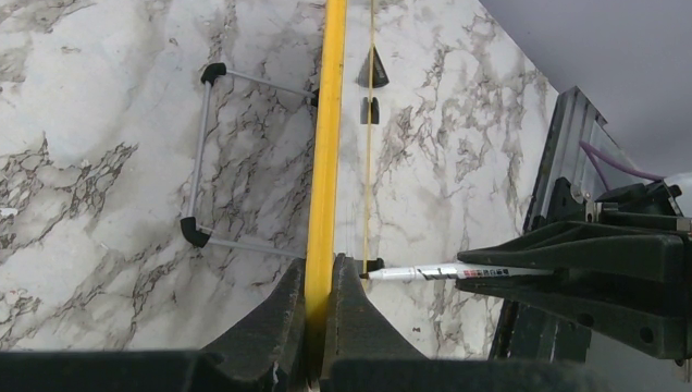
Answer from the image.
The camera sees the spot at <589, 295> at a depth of 26.1 cm.
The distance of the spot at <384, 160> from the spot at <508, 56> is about 35.3 cm.
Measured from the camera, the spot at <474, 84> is 63.0 cm away.
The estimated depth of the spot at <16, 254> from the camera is 27.7 cm.
